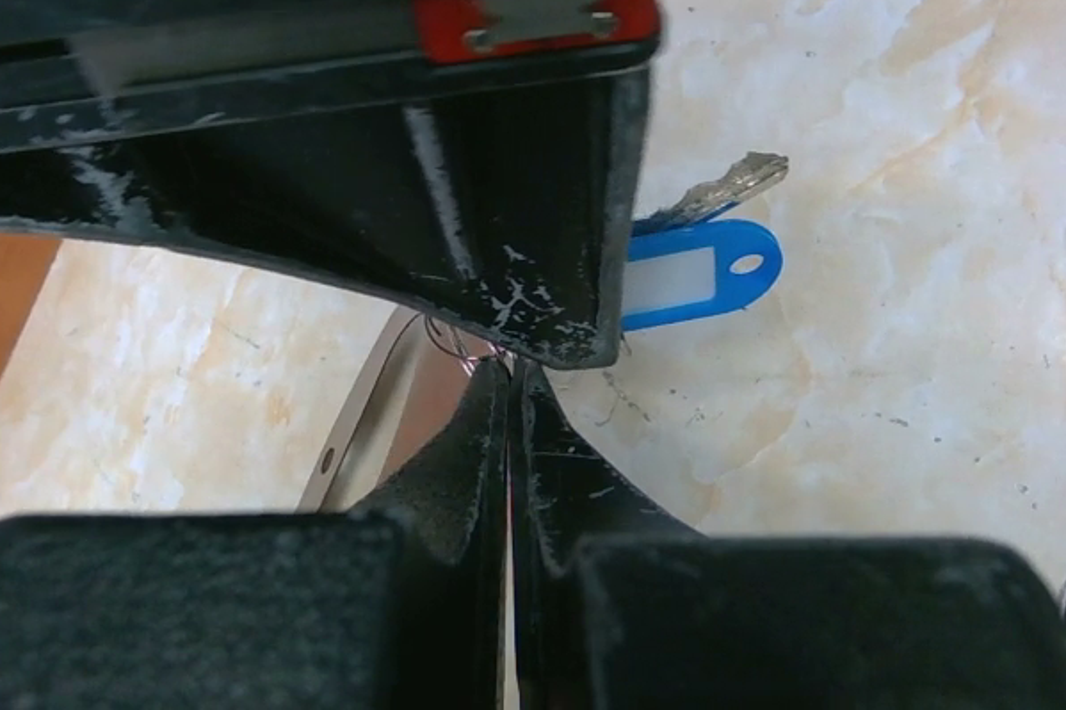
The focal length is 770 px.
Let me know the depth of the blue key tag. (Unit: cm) 13.3 cm
